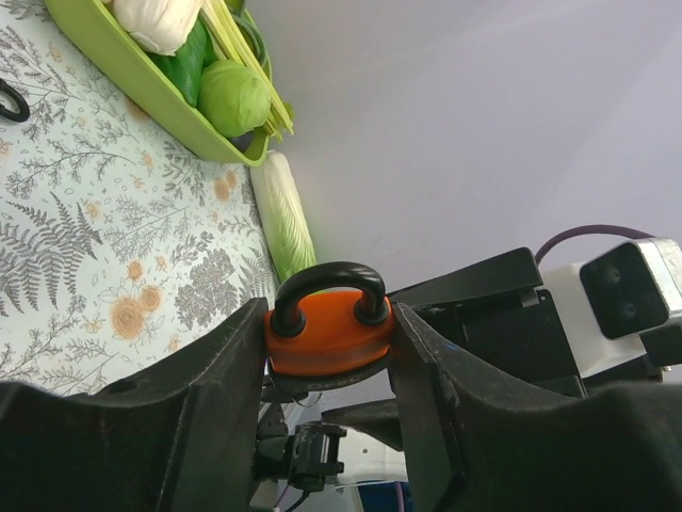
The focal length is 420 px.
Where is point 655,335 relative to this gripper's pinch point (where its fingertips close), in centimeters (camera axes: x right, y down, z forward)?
(15.2, 1.7, 4.4)

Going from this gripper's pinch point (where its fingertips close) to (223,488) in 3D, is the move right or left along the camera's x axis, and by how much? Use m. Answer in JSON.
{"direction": "left", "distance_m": 0.022}

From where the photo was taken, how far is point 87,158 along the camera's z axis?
441 millimetres

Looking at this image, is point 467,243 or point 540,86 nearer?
point 540,86

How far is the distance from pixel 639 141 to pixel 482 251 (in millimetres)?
278

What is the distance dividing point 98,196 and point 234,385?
430mm

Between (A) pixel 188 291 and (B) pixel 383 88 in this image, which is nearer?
(A) pixel 188 291

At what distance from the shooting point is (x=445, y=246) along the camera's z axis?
2.463 feet

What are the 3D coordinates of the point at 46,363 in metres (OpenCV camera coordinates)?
(-0.254, 0.092, 0.367)

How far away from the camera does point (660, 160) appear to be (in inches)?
24.02

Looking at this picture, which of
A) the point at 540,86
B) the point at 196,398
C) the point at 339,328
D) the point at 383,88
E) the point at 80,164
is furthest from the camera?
the point at 383,88

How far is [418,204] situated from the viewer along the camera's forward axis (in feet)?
2.44

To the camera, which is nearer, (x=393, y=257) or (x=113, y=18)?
(x=113, y=18)

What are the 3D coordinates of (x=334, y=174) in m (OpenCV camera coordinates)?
(0.003, -0.157, 0.769)

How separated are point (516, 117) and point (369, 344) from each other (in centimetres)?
64.8

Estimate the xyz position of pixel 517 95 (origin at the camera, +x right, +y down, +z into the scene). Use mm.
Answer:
(289, -257, 648)

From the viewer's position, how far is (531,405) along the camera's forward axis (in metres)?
0.06

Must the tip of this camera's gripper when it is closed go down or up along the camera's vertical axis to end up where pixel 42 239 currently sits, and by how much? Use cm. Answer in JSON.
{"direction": "up", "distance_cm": 3.7}

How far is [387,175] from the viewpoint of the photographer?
74.4 cm

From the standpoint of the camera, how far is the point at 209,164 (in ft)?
2.13

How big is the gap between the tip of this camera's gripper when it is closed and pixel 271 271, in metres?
0.65

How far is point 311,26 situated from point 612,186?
0.55 meters

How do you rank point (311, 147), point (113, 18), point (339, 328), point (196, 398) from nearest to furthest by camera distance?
point (196, 398) < point (339, 328) < point (113, 18) < point (311, 147)

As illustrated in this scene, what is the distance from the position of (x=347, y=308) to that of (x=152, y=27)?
40.5cm

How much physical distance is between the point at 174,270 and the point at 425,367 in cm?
50.4

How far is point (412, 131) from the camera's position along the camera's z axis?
2.330 feet

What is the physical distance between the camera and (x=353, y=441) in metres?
0.58
